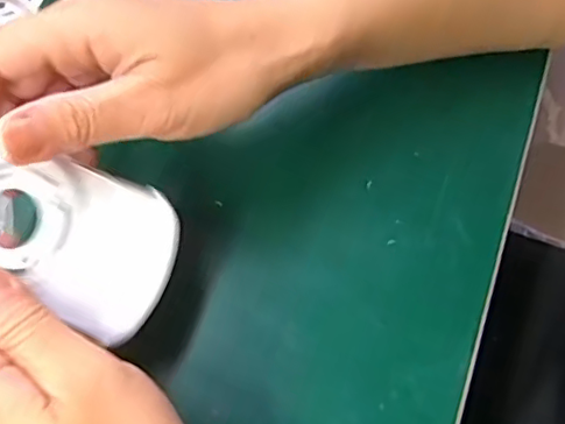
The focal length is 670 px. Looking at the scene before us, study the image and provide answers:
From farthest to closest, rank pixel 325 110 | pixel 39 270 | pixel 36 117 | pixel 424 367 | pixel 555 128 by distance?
pixel 555 128 > pixel 325 110 > pixel 424 367 > pixel 39 270 > pixel 36 117

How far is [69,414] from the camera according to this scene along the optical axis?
19.9cm

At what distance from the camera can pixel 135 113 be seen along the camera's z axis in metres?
0.22

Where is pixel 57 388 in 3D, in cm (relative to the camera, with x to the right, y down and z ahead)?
(-6.9, 5.4, 20.4)

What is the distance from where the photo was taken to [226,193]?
1.025ft

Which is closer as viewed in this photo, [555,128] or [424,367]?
[424,367]

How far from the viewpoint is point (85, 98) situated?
0.712 ft

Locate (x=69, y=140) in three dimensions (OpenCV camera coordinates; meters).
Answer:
(-0.071, -0.023, 0.214)

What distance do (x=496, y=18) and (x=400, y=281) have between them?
0.12 metres

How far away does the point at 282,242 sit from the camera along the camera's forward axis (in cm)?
30.6

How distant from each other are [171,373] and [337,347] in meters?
0.07

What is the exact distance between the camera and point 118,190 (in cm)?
24.7

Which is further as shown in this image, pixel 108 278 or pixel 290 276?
pixel 290 276

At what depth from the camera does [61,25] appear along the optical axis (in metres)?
0.22

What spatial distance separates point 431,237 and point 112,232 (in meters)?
0.15

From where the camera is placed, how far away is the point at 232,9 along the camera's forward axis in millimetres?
241

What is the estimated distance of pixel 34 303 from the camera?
0.727 ft

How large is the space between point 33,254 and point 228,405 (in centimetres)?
10.5

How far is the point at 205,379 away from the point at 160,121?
4.64 inches

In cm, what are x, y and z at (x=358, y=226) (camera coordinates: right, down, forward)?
(3.3, 0.6, 31.1)

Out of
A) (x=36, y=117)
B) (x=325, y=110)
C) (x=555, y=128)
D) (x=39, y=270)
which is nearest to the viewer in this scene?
(x=36, y=117)

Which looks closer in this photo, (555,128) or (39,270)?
(39,270)

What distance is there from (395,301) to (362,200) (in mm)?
47
